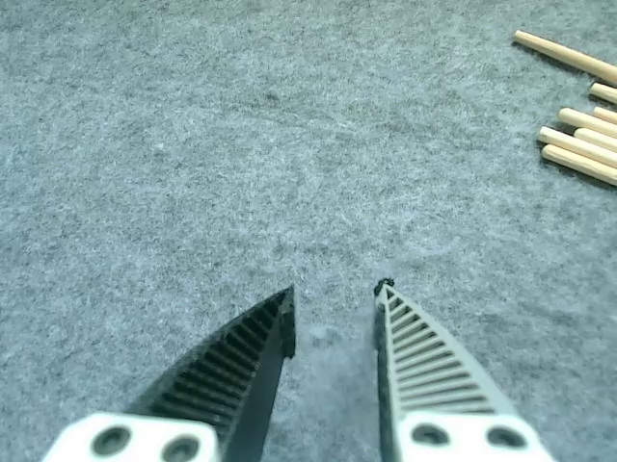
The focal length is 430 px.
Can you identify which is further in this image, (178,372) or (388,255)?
(388,255)

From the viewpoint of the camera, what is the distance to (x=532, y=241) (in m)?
0.162

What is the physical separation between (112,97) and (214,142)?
73 mm

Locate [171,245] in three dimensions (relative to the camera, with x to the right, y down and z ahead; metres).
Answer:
(-0.061, 0.007, 0.192)

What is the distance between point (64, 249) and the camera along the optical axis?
0.664 feet

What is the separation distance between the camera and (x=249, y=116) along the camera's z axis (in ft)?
0.694

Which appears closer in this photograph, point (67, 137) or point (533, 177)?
point (533, 177)

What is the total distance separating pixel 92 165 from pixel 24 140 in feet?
0.169

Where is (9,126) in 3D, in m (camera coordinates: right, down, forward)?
(-0.168, -0.058, 0.245)

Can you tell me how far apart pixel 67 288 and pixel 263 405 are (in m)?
0.134

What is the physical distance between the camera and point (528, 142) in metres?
0.177

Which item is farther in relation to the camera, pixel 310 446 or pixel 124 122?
pixel 124 122

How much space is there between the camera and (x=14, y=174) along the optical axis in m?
0.229

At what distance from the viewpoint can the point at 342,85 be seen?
20.8 cm

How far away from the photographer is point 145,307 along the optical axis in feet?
0.599

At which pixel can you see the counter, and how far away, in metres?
(194,144), 0.212 metres

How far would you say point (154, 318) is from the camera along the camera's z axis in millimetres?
180

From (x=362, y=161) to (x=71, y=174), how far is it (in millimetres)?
146
